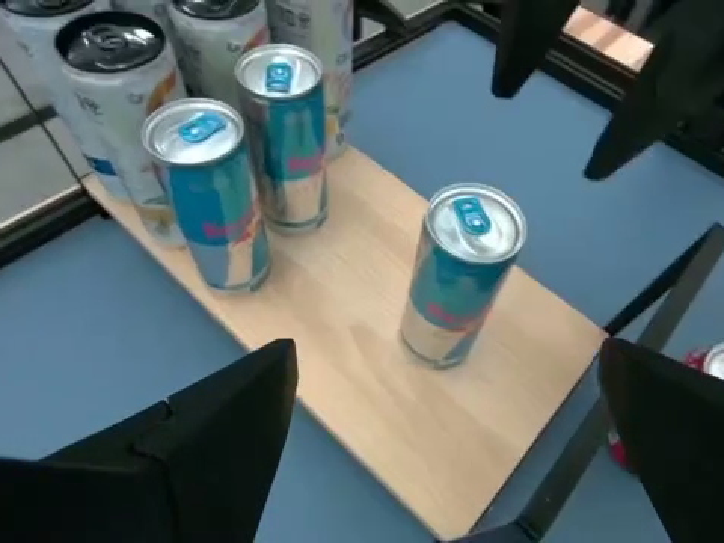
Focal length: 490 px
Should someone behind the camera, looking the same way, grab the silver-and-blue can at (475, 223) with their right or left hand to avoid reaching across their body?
Right.
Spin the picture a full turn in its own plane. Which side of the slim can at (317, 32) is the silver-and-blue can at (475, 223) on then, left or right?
Right.
